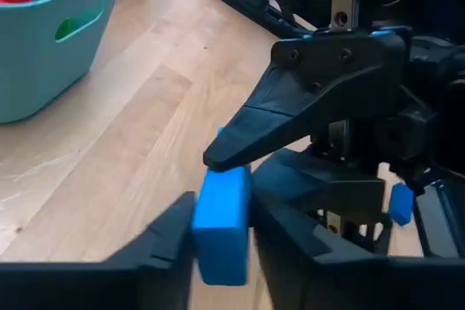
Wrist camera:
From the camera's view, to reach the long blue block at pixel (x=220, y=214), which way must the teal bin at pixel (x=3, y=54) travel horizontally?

right

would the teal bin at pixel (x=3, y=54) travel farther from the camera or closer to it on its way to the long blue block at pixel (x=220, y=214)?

closer

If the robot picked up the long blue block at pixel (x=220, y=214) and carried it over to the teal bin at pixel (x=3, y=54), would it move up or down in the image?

up

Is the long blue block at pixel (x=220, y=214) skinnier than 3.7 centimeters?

Yes

